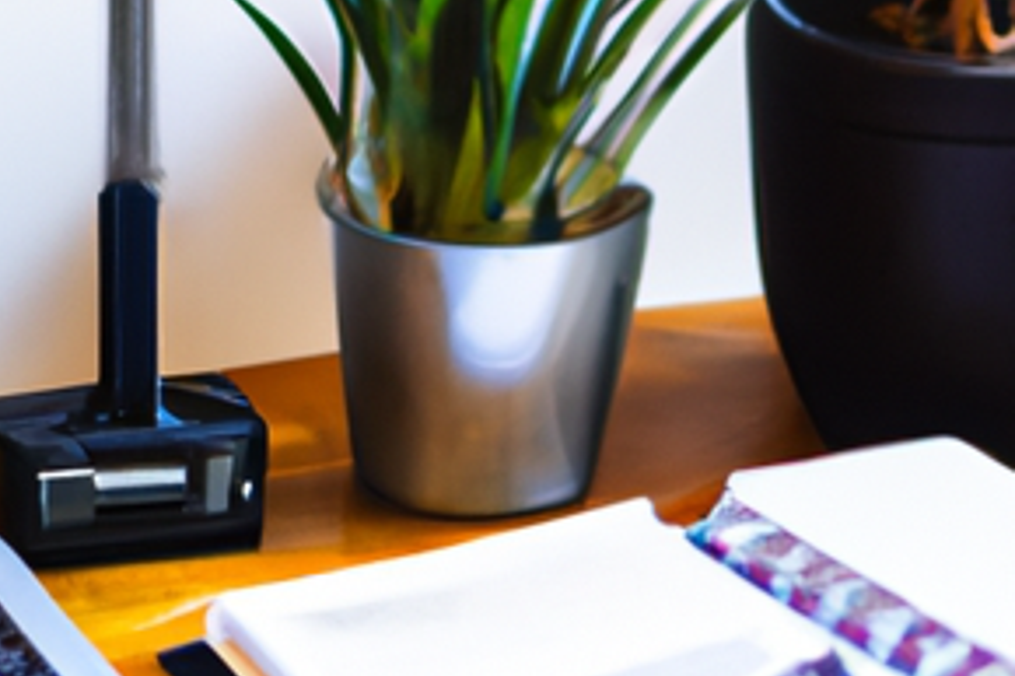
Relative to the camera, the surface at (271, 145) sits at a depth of 1.35 metres.
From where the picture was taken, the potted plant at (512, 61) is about 1.20 metres away.
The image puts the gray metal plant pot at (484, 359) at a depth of 1.21 metres.
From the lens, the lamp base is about 1.19 metres away.
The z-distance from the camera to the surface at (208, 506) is 1.21 metres.
